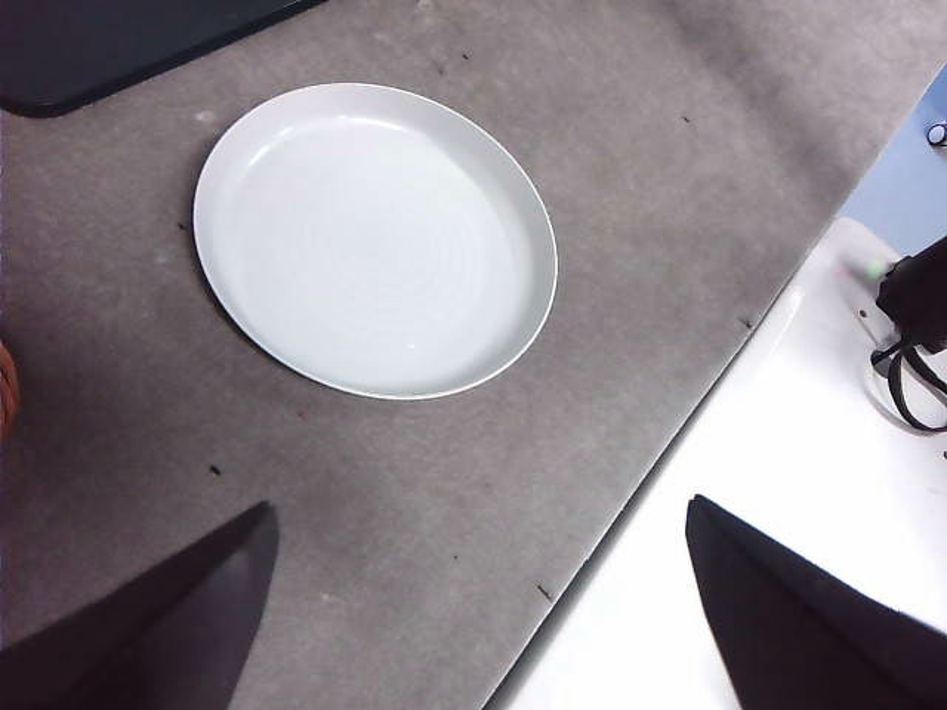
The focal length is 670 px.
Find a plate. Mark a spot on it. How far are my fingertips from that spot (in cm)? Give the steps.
Where the fingertips would meet: at (490, 517), depth ≈ 12.3 cm
Plate: at (376, 235), depth ≈ 35.9 cm
Ahead = object depth - fingertip depth = 35.9 - 12.3 = 23.6 cm
Right of the fingertips ≈ -5.9 cm
Down from the fingertips ≈ -9.4 cm
Distance = sqrt(ahead^2 + right^2 + down^2) = sqrt(23.6^2 + (-5.9)^2 + (-9.4)^2) = 26.1 cm
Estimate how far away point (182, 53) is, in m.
0.361
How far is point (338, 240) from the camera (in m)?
0.350
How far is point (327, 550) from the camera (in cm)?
29.2
